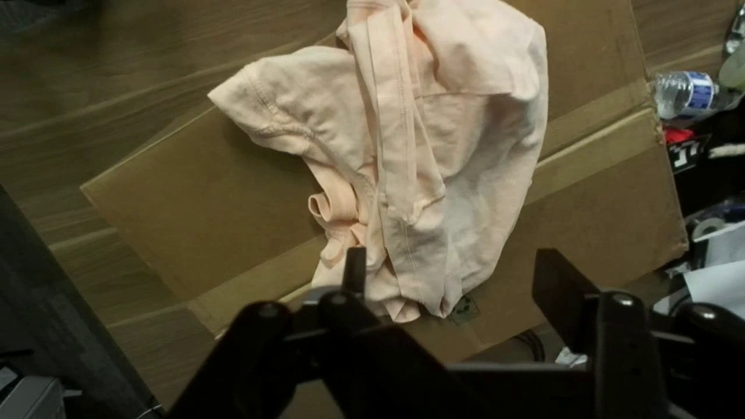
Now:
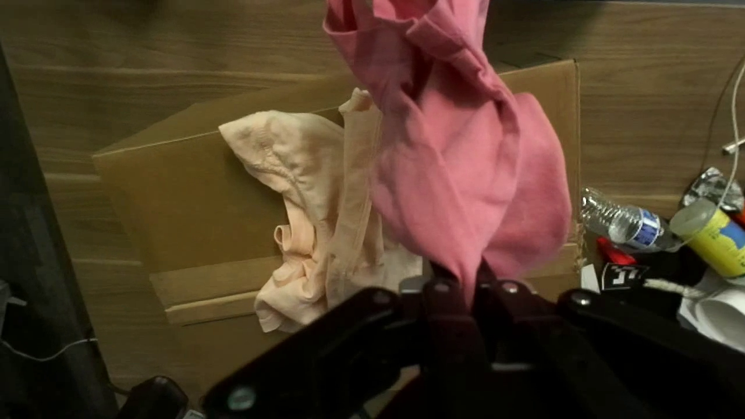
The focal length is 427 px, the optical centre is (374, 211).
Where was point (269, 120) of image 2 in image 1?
[262, 69]
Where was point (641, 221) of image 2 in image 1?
[691, 84]
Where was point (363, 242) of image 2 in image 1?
[416, 173]
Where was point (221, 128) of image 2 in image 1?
[211, 95]
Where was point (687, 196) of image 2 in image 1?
[729, 43]
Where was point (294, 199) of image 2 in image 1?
[319, 158]
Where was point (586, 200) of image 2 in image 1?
hidden
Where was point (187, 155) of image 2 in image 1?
[183, 150]
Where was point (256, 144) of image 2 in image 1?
[256, 103]
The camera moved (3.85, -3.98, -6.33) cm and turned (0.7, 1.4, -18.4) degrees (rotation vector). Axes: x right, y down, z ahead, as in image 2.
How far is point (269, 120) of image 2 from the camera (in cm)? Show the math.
Same point in image 1: (262, 69)
Lens distortion: small
With the camera's turn undone = (262, 69) rotated by (-0.7, -1.4, 18.4) degrees = (301, 44)
Parallax in y = 44 − 120 = -76 px
Pixels from centre = 44 − 211 = -167 px
Depth = (focal length × move down − pixels from centre × move ahead) ÷ parallax = (427 × (-3.98) − (-167) × (-6.33)) ÷ (-76) = (-1699.46 − 1057.11) ÷ (-76) = -2756.57 ÷ (-76) = 36.3 cm
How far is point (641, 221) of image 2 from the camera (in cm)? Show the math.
Same point in image 1: (691, 84)
Lens distortion: small
With the camera's turn undone = (691, 84) rotated by (-0.7, -1.4, 18.4) degrees = (697, 194)
Parallax in x = 697 − 641 = 56 px
Pixels from centre = 697 − 374 = 323 px
Depth = (focal length × move right − pixels from centre × move ahead) ÷ parallax = (427 × 3.85 − 323 × (-6.33)) ÷ 56 = (1643.95 − (-2044.59)) ÷ 56 = 3688.54 ÷ 56 = 65.9 cm
